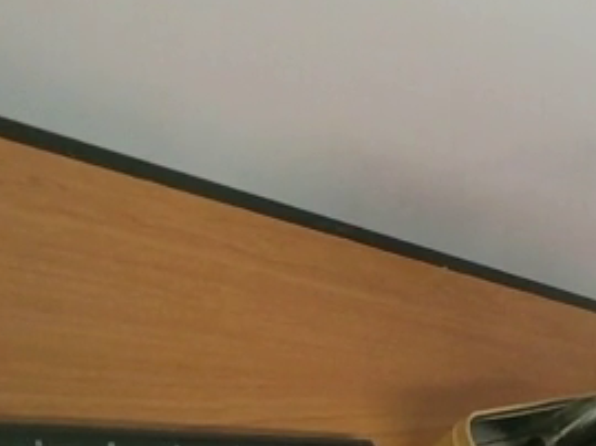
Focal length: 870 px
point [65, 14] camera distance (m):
0.516
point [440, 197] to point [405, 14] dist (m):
0.181
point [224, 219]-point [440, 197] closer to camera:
point [224, 219]
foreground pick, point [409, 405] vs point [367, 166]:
point [409, 405]
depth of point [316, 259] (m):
0.600
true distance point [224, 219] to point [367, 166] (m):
0.131
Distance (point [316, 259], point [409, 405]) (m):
0.121
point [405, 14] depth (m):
0.553
